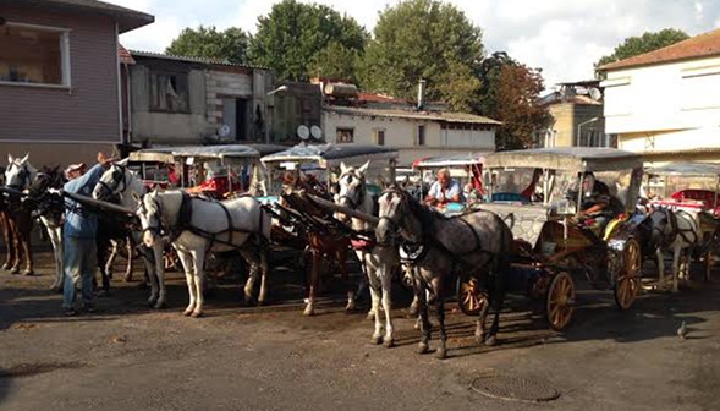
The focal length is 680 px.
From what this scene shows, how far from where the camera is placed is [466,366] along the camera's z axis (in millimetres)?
7751

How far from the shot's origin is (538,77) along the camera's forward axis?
4828cm

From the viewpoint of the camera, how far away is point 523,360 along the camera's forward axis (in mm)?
8010

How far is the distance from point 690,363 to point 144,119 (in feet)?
77.0

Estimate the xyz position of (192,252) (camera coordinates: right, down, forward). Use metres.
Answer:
(-2.43, 0.68, 9.91)

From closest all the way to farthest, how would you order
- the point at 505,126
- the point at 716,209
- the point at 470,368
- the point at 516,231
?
the point at 470,368, the point at 516,231, the point at 716,209, the point at 505,126

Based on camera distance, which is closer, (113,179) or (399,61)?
(113,179)

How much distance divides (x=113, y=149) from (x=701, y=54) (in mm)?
23429

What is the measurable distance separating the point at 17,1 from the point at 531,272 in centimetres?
1610

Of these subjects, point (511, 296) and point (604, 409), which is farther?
point (511, 296)

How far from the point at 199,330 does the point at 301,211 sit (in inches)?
84.1

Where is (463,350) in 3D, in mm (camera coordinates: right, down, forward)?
(1276, 1779, 8379)

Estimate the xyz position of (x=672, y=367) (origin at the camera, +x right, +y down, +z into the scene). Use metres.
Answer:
(3.59, 1.86, 7.81)

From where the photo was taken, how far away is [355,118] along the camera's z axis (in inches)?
1435

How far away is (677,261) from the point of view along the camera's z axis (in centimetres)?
1269

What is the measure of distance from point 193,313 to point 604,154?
6.39m

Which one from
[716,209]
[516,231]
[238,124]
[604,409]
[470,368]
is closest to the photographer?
[604,409]

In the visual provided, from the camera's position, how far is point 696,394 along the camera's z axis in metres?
6.91

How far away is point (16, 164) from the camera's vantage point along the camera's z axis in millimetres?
11962

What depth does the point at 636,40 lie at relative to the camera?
64117 millimetres

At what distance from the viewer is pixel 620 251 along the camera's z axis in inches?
410

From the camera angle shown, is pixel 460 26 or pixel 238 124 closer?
pixel 238 124

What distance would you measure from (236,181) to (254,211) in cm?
406
